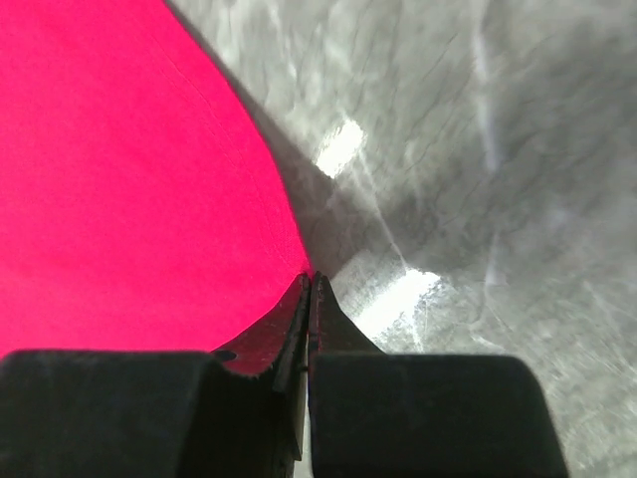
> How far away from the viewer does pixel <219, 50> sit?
I'd say 0.152 meters.
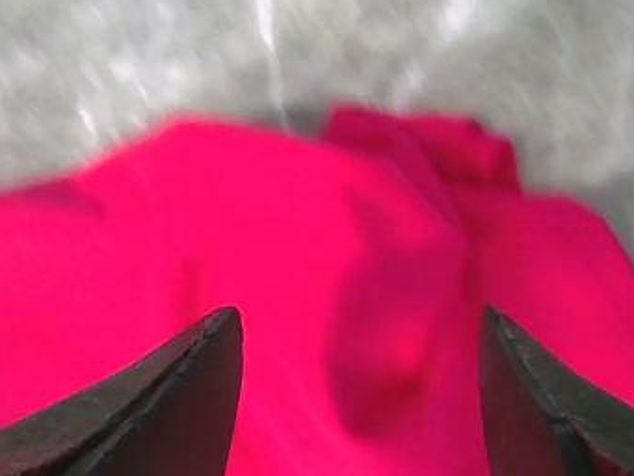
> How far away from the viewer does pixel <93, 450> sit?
I'd say 0.082 meters.
